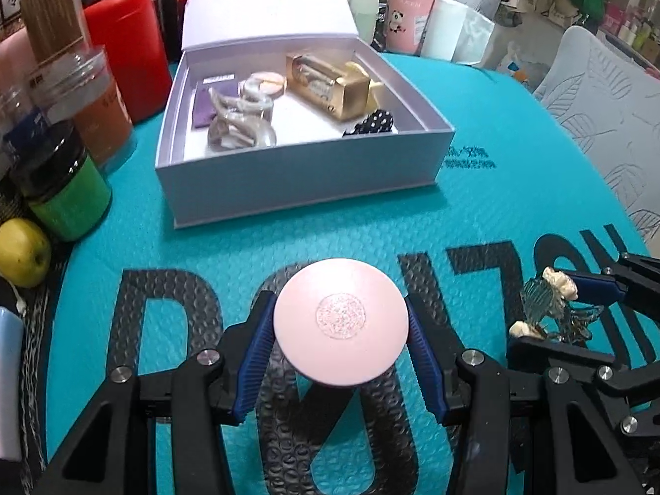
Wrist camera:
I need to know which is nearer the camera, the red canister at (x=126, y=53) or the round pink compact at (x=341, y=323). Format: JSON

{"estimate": "round pink compact"}

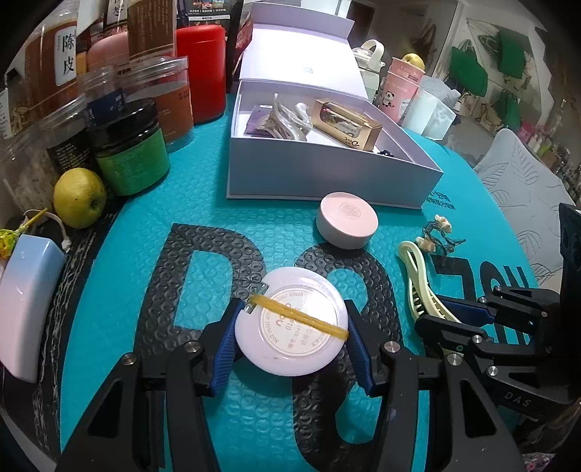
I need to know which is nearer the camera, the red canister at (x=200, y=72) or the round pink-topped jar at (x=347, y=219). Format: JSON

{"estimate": "round pink-topped jar"}

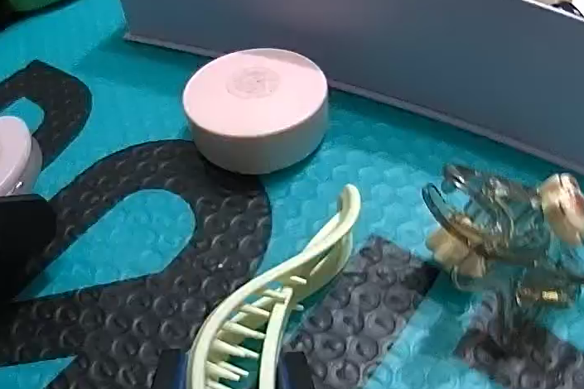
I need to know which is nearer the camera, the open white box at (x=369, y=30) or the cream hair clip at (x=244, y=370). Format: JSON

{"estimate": "cream hair clip"}

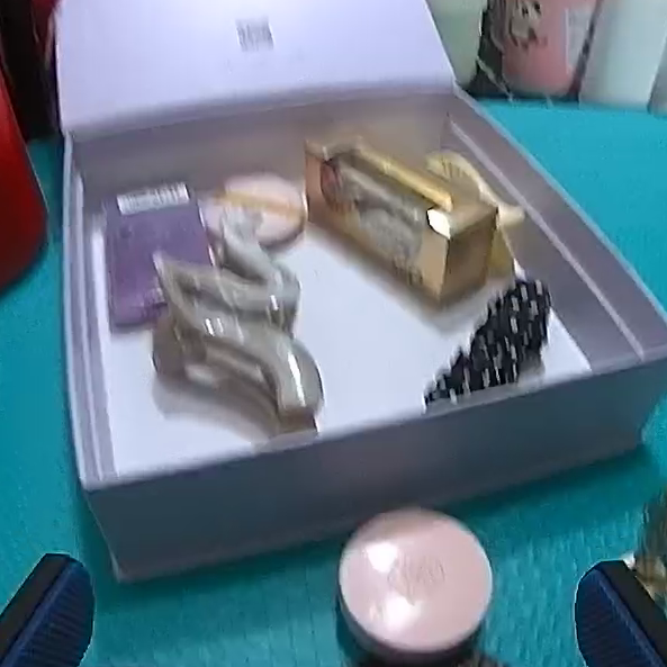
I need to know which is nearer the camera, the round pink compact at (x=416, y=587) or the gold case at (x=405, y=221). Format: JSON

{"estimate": "round pink compact"}

